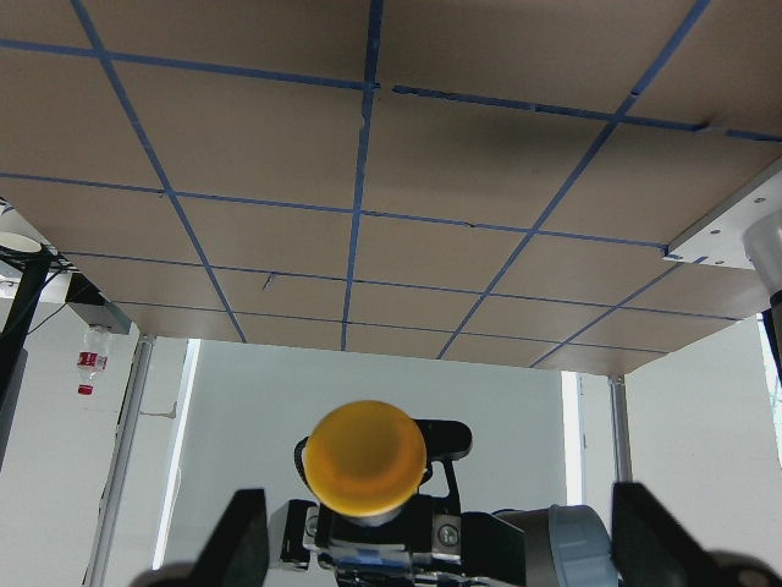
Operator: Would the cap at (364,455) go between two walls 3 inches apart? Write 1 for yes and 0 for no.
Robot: 1
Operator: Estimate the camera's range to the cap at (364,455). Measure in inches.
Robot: 7 inches
